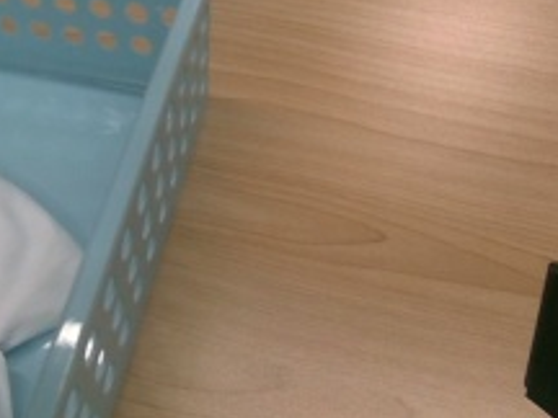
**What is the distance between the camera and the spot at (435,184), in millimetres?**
231 mm

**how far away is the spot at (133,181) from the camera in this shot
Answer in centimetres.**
13 cm

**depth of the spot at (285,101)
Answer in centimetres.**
25 cm

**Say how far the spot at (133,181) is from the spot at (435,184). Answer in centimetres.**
14 cm

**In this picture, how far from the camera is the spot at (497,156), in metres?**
0.24 m

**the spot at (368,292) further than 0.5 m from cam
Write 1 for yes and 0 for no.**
0

